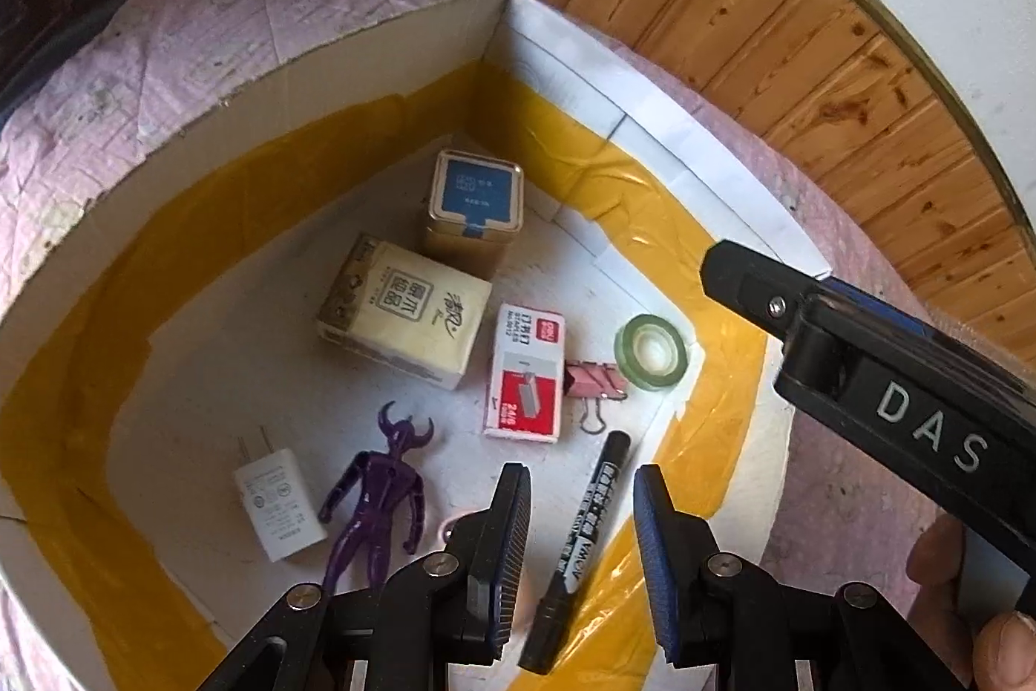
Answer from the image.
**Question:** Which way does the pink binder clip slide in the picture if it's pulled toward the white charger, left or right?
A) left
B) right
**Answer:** A)

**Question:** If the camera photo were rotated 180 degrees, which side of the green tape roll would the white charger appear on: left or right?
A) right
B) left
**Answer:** A)

